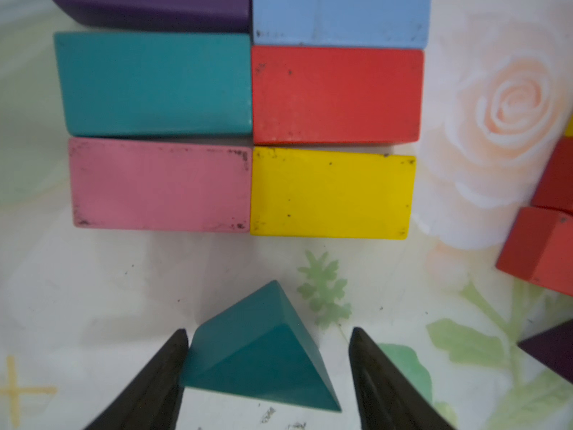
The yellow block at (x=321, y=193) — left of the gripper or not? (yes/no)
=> no
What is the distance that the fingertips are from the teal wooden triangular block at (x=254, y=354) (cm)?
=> Close to 2.3 cm.
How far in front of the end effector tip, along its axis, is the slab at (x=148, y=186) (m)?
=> Around 0.014 m to go.
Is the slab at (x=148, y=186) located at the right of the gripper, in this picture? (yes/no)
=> no
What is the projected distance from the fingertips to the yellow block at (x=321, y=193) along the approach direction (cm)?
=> Close to 1.8 cm.
